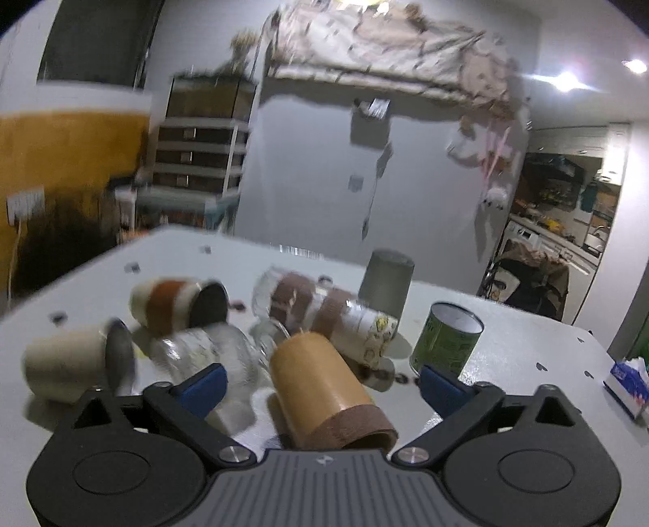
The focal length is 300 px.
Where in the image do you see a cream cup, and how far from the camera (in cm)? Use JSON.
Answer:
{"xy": [69, 365], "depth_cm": 17.6}

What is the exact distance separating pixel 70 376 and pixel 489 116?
1.398 metres

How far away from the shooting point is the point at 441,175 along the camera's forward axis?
3.580 ft

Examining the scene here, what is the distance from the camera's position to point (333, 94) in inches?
39.60

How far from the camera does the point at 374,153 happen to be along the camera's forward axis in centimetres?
109.9

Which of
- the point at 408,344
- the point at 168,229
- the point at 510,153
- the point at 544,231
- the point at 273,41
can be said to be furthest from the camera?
the point at 544,231

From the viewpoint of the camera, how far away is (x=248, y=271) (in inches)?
21.35

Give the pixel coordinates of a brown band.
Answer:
(175, 306)

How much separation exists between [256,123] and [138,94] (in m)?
0.617

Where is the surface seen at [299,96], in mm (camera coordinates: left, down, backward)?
(96, -801, -1026)

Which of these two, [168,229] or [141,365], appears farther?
[168,229]

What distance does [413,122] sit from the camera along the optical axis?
101.5 centimetres

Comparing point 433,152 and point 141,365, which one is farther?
point 433,152

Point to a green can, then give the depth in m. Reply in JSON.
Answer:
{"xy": [446, 341], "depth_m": 0.332}

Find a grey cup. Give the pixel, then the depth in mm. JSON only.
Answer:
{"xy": [385, 284], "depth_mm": 399}

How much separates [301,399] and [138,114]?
1.467m

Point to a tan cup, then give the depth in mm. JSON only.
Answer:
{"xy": [325, 389], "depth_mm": 221}

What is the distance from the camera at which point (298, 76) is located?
0.957m

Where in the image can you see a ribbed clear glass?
[211, 357]

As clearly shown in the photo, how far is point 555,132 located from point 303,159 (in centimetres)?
270.8

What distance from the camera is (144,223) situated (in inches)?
39.72

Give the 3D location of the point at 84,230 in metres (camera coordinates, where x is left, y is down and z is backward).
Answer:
(0.708, -0.195, -0.679)

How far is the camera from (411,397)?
329 mm
